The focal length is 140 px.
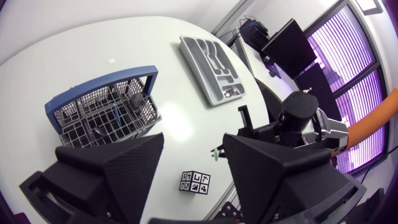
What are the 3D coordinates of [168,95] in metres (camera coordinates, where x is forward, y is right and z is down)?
(0.493, -0.086, -0.021)

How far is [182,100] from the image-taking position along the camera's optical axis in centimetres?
51.5

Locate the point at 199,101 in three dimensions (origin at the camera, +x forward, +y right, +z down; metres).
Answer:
(0.556, 0.024, -0.002)

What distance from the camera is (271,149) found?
0.183ft

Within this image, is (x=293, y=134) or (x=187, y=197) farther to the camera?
(x=187, y=197)

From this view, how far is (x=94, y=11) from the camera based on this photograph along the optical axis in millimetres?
411

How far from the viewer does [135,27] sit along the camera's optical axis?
0.567 m

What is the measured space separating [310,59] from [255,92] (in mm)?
1012

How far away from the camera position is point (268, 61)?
4.431 ft

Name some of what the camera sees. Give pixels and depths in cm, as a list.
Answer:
- cube [194,182]: 32.7 cm
- drawer tray [200,77]: 56.2 cm

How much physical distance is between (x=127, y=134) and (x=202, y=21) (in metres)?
1.173

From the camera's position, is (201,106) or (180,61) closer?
(201,106)

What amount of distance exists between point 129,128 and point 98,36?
1.459 ft

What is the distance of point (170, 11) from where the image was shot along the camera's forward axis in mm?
763

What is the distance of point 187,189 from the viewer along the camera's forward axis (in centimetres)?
31.4

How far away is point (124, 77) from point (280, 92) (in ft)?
4.436

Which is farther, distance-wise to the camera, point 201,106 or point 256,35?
point 256,35

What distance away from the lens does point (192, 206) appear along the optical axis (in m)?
0.341
